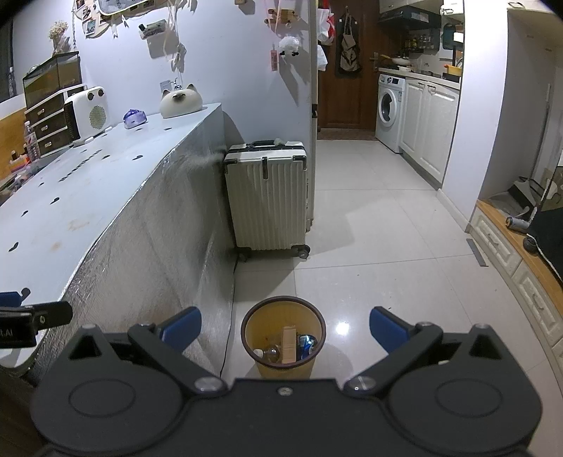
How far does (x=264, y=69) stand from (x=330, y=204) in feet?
3.267

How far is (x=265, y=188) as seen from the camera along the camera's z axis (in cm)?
108.1

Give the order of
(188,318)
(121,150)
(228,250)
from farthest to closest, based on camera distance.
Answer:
(228,250), (121,150), (188,318)

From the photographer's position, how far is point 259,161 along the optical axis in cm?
100.2

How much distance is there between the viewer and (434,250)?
133.5cm

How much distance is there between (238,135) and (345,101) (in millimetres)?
2292

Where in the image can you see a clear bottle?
(269, 353)

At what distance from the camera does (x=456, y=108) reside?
4.402 ft

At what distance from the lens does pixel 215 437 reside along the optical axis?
39 mm

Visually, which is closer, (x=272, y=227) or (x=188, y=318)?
(x=188, y=318)

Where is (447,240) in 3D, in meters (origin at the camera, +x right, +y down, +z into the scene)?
(0.983, -0.020, 1.395)

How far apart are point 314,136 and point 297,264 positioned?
2.092 ft

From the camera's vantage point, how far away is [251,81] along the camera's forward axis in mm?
983

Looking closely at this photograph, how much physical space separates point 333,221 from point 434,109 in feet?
4.171

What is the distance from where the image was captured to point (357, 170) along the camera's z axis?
2.151m

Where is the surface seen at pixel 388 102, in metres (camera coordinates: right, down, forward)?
(1.091, -1.525, 2.369)

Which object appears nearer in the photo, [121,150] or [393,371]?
[393,371]

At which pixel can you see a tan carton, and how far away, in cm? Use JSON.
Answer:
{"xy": [289, 342], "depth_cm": 72.8}

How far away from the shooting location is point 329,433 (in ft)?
0.134
